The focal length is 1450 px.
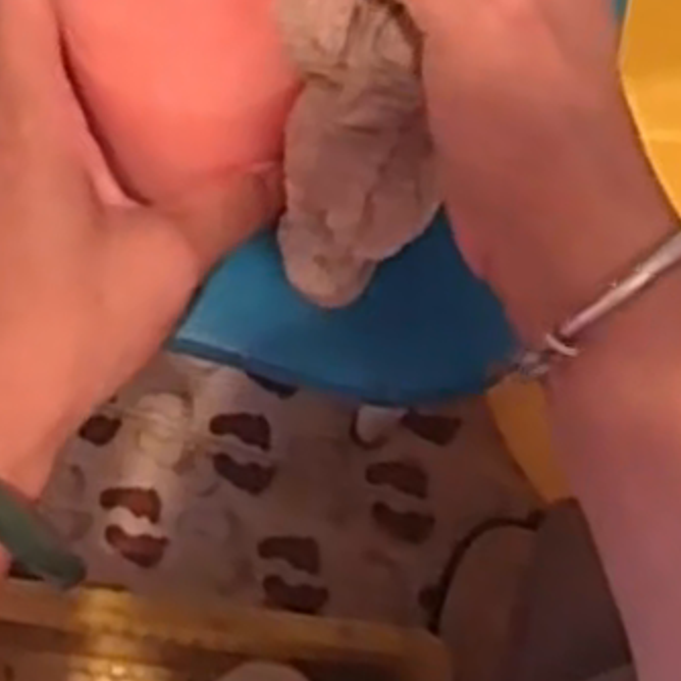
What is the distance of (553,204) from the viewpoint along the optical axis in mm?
325

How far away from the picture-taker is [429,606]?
884mm

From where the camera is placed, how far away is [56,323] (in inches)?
15.19

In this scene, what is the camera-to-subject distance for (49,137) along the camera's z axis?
15.25 inches

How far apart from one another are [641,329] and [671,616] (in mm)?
68

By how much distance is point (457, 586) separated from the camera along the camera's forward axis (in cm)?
87.3

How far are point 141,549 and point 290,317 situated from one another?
0.44 metres

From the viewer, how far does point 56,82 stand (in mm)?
389

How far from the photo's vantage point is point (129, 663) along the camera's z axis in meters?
0.87

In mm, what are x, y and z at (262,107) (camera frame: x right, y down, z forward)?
(-23, -70, 428)

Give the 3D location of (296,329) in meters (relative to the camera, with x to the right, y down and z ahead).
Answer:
(-0.015, -0.004, 0.487)

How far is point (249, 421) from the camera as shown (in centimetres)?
90.7

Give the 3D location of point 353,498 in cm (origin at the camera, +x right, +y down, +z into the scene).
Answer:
(0.8, 9.6, 90.9)

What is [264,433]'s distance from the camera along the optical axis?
35.73 inches
